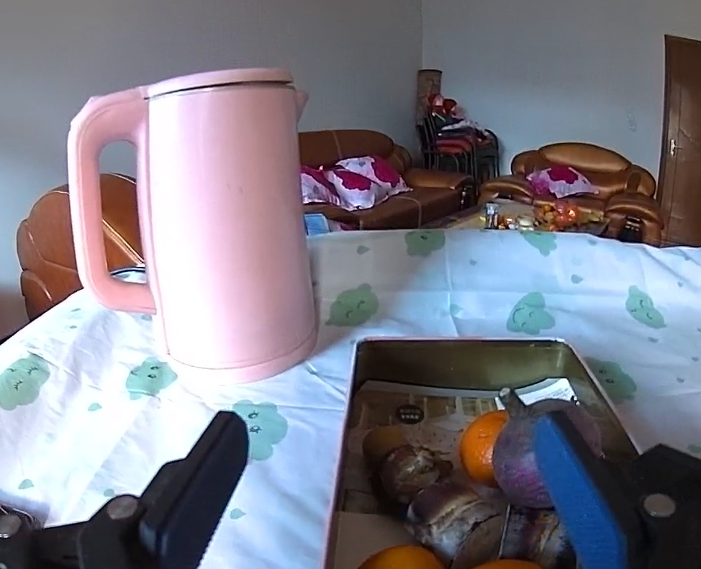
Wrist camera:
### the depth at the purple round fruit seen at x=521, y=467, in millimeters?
approx. 160 mm

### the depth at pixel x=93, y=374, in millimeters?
approx. 323 mm

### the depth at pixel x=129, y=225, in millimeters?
approx. 1140 mm

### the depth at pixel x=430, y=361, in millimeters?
approx. 297 mm

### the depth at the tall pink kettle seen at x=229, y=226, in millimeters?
approx. 297 mm

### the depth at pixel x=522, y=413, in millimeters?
approx. 177 mm

